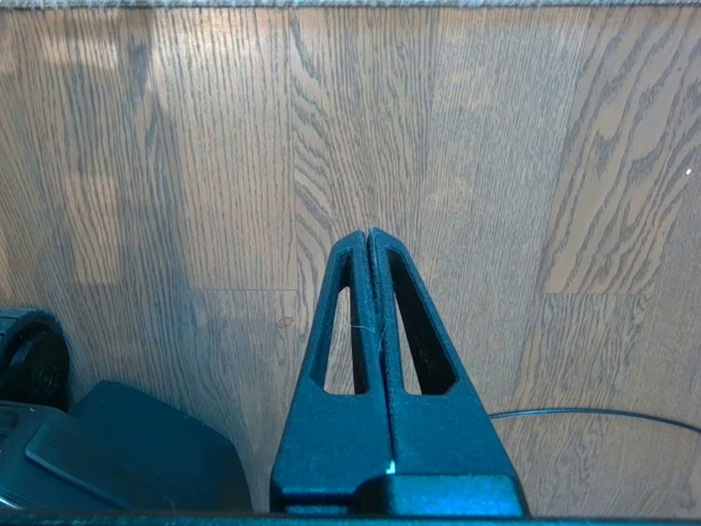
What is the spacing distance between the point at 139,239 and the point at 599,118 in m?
0.458

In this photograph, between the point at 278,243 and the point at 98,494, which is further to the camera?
the point at 278,243

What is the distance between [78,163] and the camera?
447 millimetres

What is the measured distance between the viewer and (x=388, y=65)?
0.414 metres

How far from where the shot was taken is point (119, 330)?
1.719ft

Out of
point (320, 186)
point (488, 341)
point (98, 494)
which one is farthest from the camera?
point (488, 341)

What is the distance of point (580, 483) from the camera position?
61.5 centimetres

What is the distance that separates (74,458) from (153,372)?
0.215 metres

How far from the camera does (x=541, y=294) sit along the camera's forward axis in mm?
503

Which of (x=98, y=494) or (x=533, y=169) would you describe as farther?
(x=533, y=169)

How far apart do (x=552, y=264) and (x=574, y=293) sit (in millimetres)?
43

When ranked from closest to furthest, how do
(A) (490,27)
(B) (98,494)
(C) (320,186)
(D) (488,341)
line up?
(B) (98,494)
(A) (490,27)
(C) (320,186)
(D) (488,341)

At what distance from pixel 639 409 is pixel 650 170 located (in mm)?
292

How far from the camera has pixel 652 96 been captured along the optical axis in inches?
16.85

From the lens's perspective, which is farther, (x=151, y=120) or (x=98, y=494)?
(x=151, y=120)

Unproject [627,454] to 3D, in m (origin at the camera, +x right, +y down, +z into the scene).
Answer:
(0.344, 0.239, 0.598)

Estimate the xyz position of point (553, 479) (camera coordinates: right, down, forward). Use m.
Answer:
(0.258, 0.278, 0.611)

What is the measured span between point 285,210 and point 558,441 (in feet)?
1.423

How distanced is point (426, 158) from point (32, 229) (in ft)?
1.338

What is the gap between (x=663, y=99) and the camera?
429 millimetres

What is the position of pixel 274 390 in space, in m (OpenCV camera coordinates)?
(-0.091, 0.151, 0.554)

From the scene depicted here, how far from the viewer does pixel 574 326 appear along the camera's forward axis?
0.519 m

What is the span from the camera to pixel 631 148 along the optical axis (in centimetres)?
44.6
